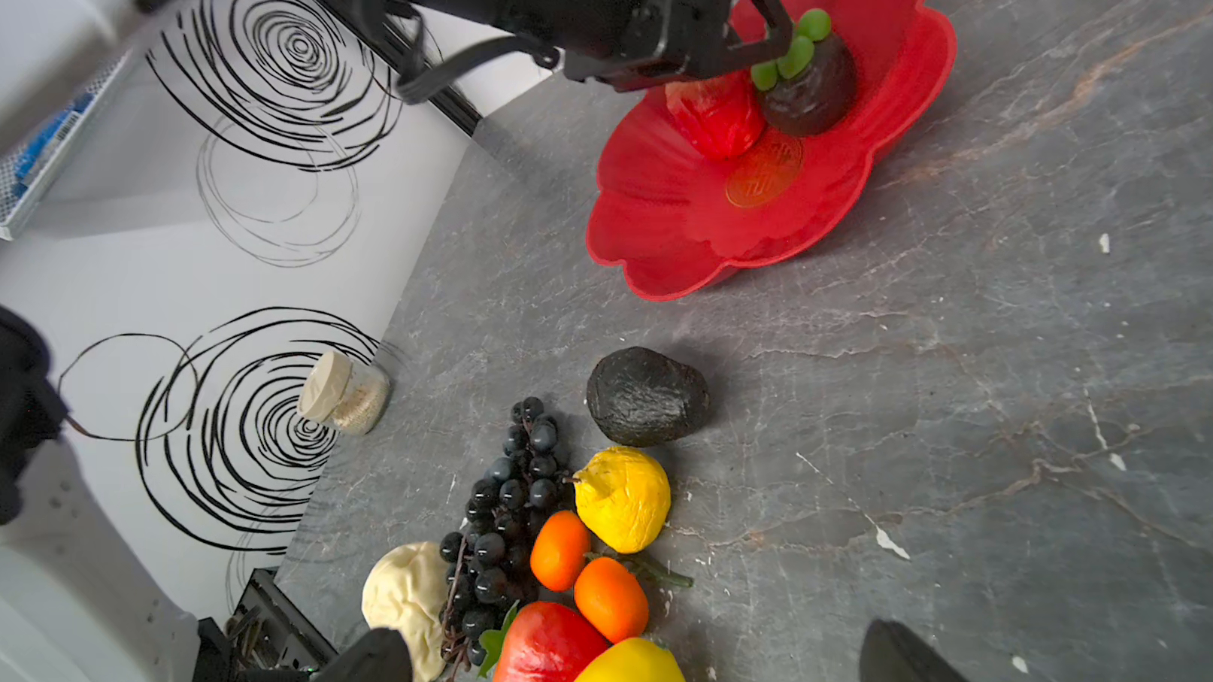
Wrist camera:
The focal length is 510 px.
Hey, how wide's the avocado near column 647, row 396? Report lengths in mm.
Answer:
I'd put it at 71 mm.
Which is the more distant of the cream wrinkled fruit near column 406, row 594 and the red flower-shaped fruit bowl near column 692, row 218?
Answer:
The red flower-shaped fruit bowl sits farther back.
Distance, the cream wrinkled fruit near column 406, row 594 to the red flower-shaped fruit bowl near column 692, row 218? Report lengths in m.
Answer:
They're about 0.322 m apart.
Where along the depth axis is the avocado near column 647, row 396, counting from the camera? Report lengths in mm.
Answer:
Somewhere near 280 mm.
